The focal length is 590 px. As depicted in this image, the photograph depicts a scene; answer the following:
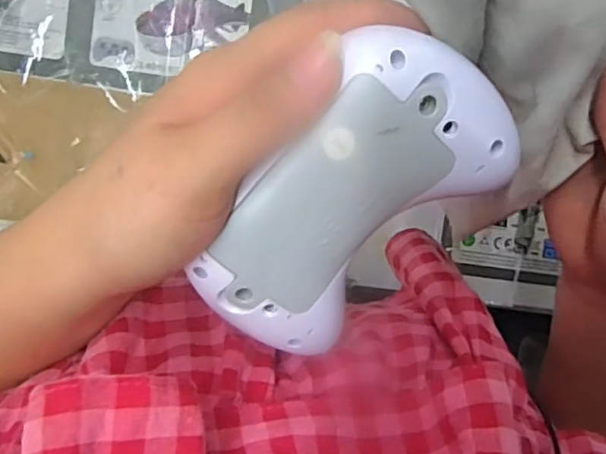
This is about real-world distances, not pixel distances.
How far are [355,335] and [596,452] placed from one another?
0.099 m

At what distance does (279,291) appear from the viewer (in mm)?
188

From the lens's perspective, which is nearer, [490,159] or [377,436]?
[490,159]

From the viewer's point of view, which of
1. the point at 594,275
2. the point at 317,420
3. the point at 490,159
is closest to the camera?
the point at 490,159

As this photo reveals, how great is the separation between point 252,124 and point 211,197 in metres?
0.022

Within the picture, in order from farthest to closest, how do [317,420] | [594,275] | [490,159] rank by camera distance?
[594,275], [317,420], [490,159]

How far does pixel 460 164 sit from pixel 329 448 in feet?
0.333

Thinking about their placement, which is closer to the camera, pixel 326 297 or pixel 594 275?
pixel 326 297

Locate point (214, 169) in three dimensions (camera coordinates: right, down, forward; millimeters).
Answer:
(-23, -15, 156)

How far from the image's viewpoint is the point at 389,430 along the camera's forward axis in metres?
0.207

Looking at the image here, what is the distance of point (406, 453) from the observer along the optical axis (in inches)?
7.95

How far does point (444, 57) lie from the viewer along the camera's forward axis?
0.168m

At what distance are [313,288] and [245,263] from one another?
2.5cm

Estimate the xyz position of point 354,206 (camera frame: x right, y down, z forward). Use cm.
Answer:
(1.5, -0.6, 17.9)

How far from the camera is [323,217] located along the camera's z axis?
0.586 feet

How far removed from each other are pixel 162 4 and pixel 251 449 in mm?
379

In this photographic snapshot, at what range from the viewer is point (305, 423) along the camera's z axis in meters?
0.199

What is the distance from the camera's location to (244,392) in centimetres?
21.0

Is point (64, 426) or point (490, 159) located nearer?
point (64, 426)

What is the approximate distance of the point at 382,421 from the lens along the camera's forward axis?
0.209 meters

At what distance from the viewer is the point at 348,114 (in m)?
0.163

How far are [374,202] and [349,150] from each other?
0.067ft

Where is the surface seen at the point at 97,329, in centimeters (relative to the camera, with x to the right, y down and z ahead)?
(-7.4, 3.7, 21.3)
